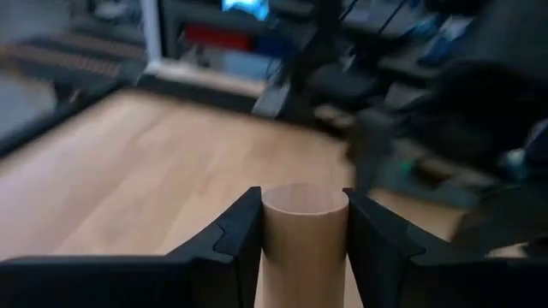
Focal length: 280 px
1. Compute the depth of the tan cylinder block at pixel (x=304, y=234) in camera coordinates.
8.4 centimetres.
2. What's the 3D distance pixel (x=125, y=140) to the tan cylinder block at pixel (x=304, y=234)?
43.1 centimetres.
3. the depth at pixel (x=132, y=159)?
40.3 centimetres.
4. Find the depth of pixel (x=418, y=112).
16.8 centimetres.
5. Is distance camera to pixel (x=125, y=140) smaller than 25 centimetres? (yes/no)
No.
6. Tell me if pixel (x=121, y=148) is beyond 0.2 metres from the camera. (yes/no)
Yes.
